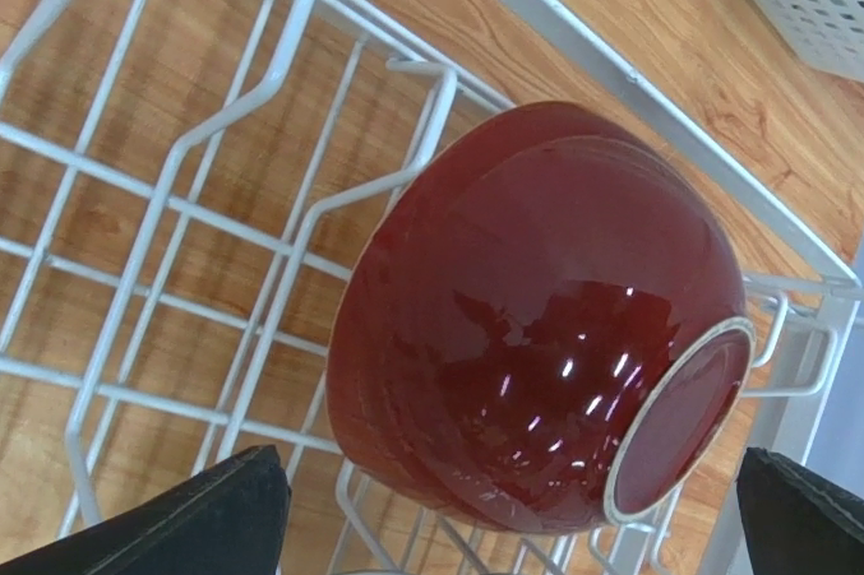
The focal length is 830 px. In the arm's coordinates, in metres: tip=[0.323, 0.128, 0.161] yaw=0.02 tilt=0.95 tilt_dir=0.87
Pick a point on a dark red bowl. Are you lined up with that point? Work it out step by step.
Dark red bowl: at (535, 321)
Where the gripper would land, going straight down: (370, 417)
Error right in the picture ≈ 0.023 m
Error up in the picture ≈ 0.023 m
Picture right, in the arm's axes = (cos(yaw), sin(yaw)) = (cos(0.02), sin(0.02)) = (1.000, 0.020)
Picture up, in the arm's axes = (-sin(yaw), cos(yaw)) = (-0.020, 1.000)
Move = error right · picture right + error up · picture up = 0.023 · (1.000, 0.020) + 0.023 · (-0.020, 1.000) = (0.023, 0.023) m
New position = tip + move = (0.323, 0.128) + (0.023, 0.023) = (0.346, 0.151) m
Length of the move = √(0.023² + 0.023²) = 0.033 m
Lined up (within 0.02 m)? 0.033 ≥ 0.02, so no
